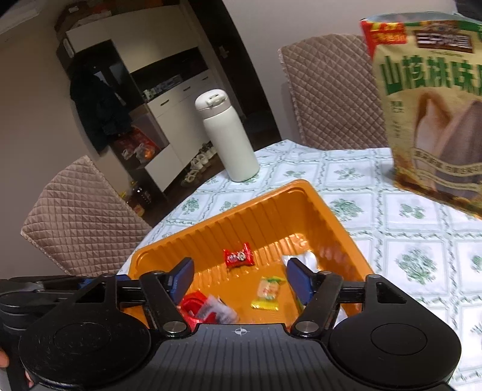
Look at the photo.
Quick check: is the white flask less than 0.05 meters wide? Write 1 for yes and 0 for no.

0

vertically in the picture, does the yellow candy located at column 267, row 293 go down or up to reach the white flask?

up

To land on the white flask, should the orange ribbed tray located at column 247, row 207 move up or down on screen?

up

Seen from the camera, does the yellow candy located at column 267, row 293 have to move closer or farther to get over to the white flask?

farther

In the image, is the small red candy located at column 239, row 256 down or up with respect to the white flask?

down

